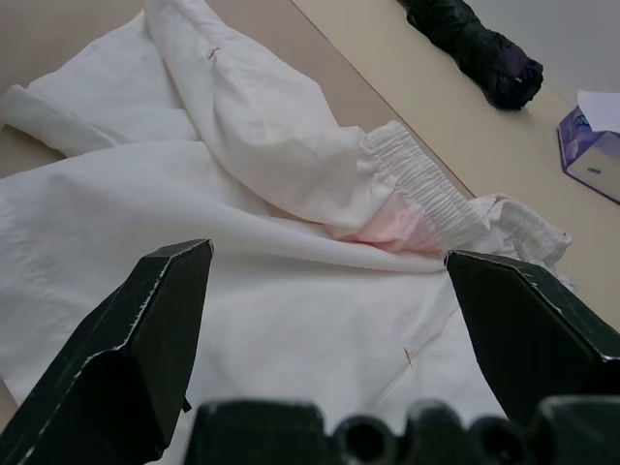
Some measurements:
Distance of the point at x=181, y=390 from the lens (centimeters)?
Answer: 7.4
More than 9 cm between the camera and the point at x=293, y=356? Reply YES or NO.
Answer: YES
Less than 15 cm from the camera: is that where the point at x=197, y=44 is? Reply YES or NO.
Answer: NO
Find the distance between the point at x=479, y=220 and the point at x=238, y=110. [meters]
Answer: 0.178
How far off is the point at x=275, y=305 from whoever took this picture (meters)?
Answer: 0.204
